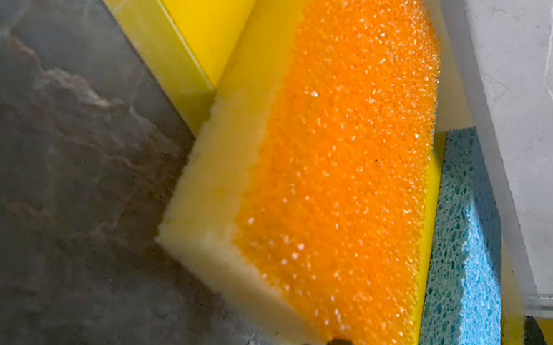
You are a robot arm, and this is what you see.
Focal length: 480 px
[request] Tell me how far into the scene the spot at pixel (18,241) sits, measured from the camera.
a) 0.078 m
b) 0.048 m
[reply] a)
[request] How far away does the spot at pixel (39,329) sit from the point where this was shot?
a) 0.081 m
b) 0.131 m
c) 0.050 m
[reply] a)
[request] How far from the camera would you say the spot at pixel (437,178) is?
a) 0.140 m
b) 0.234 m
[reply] b)
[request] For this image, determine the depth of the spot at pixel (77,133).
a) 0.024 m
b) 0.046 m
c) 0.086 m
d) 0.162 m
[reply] c)
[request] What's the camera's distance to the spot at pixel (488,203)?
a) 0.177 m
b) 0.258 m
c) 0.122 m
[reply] b)
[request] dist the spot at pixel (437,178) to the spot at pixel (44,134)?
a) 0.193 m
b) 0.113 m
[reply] a)
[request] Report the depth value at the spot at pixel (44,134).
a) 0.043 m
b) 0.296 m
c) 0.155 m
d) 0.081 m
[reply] d)
